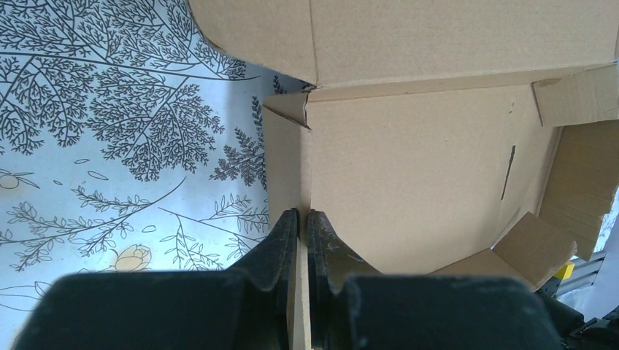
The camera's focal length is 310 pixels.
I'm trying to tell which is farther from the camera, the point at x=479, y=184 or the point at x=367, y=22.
The point at x=479, y=184.
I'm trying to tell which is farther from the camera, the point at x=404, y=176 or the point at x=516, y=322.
The point at x=404, y=176.
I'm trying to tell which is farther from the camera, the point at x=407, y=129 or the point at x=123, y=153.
The point at x=407, y=129.
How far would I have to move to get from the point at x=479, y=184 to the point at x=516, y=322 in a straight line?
30.4 cm.
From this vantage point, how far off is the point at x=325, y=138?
20.0 cm.
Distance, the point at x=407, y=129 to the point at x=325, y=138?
7.1 cm.
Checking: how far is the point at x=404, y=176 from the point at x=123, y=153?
19.1 cm.
